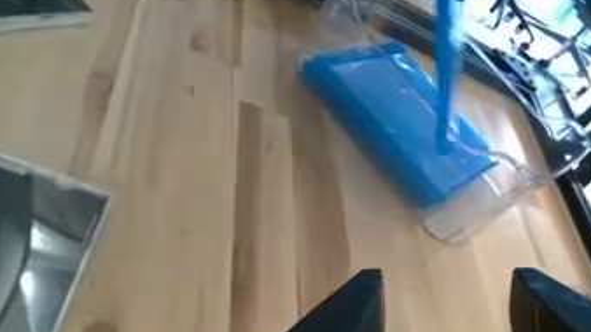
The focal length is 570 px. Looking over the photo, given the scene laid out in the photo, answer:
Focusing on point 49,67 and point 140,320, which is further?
point 49,67

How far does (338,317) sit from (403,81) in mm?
502

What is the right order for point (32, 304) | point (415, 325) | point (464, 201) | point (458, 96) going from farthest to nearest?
1. point (458, 96)
2. point (464, 201)
3. point (415, 325)
4. point (32, 304)

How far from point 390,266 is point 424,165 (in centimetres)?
10.7

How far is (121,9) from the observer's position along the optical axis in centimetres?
47.1

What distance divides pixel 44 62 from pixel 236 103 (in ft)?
0.432

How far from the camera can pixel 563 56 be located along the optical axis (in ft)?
11.511

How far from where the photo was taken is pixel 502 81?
0.738 metres

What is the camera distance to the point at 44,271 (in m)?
0.304

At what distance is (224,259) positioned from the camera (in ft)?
1.172

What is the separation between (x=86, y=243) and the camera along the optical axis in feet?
1.065

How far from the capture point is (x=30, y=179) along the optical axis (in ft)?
1.102

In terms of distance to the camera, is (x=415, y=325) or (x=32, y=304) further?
(x=415, y=325)

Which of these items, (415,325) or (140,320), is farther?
(415,325)

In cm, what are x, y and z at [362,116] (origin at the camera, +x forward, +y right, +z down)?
(49.9, 6.1, -4.4)

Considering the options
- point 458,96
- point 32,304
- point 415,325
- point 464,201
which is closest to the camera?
point 32,304

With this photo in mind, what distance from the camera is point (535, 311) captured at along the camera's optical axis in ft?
0.270

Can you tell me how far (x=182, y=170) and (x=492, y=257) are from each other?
28.1cm

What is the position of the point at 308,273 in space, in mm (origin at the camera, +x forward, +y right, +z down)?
(380, 10, 72)

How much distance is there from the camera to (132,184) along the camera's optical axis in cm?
36.4

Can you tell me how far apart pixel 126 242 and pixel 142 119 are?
0.100 meters

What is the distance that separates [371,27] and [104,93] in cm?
36.1

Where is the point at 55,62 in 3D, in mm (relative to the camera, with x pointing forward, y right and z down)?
(401, -151, -66)
